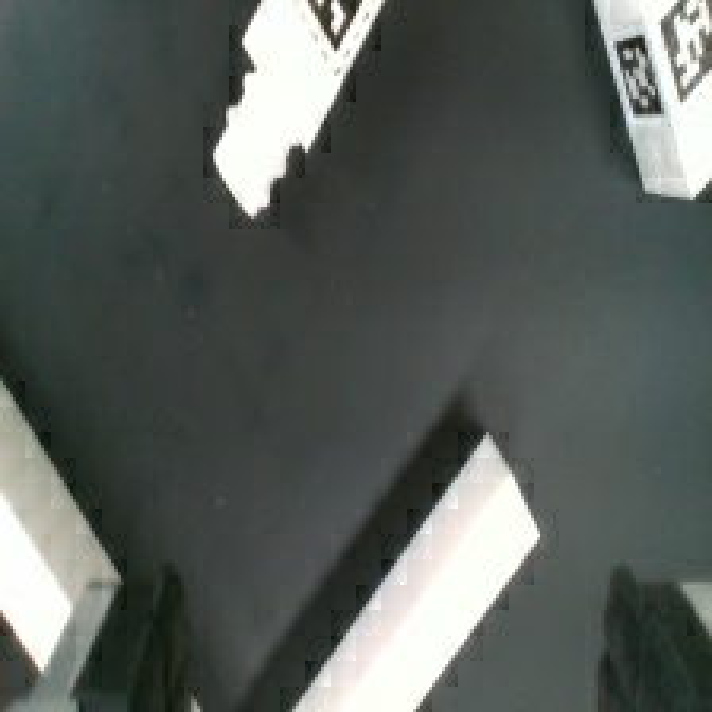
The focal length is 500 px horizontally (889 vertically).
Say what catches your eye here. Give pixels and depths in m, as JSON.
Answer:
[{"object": "diagonal white strip", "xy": [446, 589], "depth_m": 0.210}, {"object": "tagged block", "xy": [653, 90], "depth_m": 0.200}]

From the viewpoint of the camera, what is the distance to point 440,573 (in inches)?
8.22

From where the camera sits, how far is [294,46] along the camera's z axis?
0.581 ft

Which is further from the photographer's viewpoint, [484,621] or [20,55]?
[484,621]

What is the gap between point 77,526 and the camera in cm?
21.3

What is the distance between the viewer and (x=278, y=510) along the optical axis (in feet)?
0.746

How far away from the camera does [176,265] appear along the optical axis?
21.1cm

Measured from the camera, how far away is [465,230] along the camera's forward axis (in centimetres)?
22.2

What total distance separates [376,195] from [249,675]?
0.139 m

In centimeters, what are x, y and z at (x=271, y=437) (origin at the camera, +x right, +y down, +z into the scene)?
(-4.0, 2.2, 22.3)

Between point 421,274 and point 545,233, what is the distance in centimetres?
5.7

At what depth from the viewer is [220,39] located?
202 mm

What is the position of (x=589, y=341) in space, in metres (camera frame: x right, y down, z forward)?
(0.106, -0.002, 0.234)

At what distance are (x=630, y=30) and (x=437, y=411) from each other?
0.117 m

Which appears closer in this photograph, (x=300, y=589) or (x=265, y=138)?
(x=265, y=138)

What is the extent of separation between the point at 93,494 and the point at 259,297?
0.086 meters

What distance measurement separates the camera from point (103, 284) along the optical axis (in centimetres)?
20.9

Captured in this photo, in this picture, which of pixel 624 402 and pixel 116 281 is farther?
pixel 624 402
